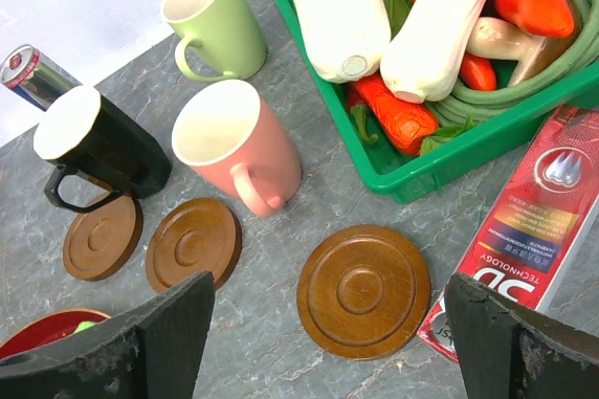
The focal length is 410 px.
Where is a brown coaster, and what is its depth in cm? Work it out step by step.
Location: (363, 285)
Edges: (363, 225), (363, 358)
Apparent size = 358 - 225 = 133 px
Actual size: about 10.7 cm
Depth = focal length * actual size / apparent size = 410 * 10.7 / 133 = 33.0 cm
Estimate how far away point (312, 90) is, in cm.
44.4
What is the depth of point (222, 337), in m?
0.37
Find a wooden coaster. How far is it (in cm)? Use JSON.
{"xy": [103, 236], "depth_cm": 46.8}
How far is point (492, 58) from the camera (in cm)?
33.0
